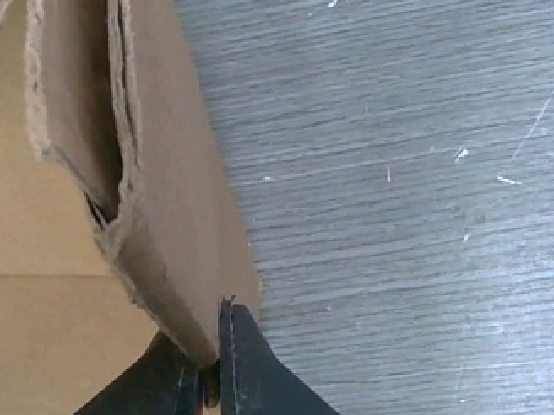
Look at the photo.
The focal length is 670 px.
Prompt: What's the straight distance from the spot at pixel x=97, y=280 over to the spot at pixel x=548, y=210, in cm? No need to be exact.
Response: 16cm

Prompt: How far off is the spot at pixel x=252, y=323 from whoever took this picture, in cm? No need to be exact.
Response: 13cm

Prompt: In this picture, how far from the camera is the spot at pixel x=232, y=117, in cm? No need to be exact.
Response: 25cm

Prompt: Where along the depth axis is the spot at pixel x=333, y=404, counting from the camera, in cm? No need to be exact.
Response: 24cm

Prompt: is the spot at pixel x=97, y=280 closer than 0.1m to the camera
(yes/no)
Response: no

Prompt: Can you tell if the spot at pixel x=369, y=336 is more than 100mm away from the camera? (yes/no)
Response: yes

